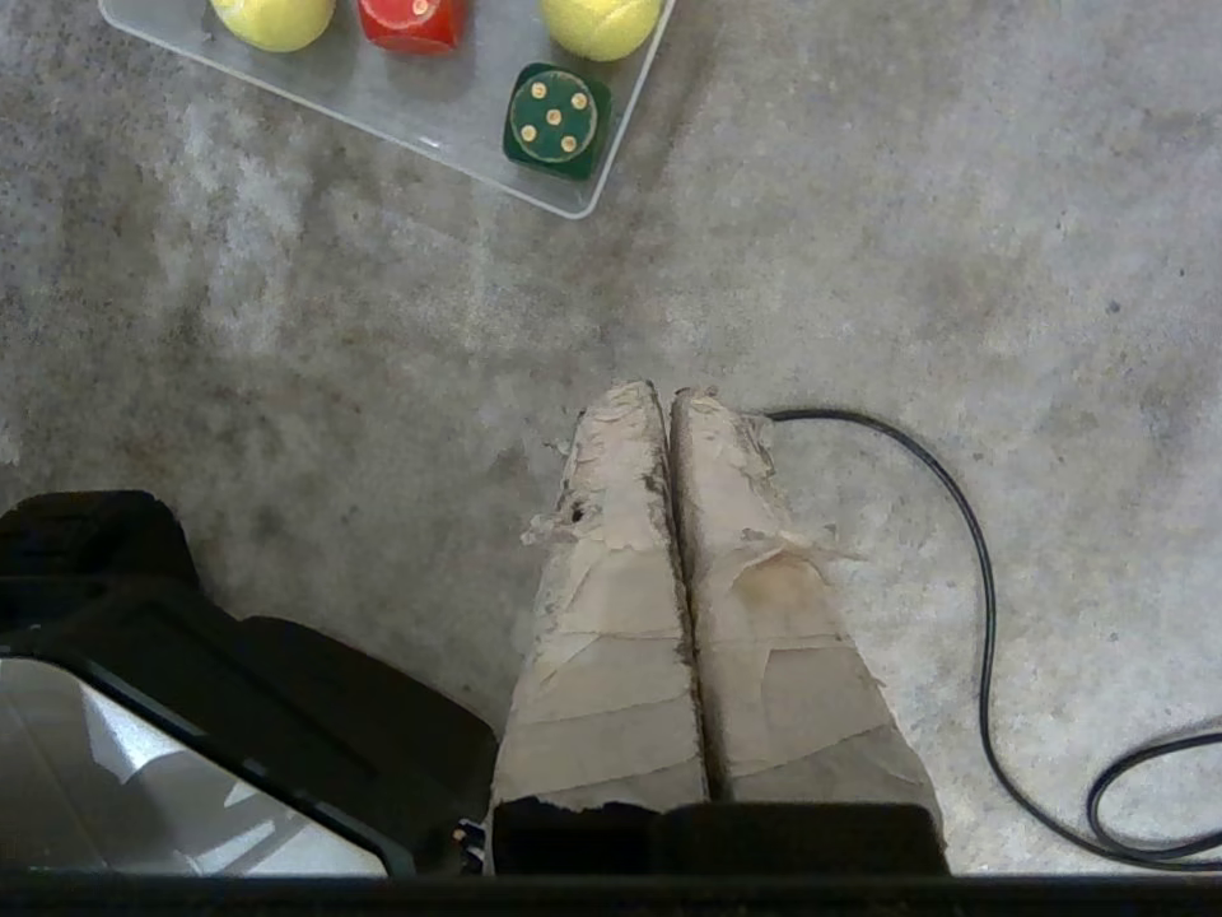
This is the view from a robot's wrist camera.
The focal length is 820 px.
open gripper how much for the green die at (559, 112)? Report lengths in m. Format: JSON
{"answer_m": 0.053}
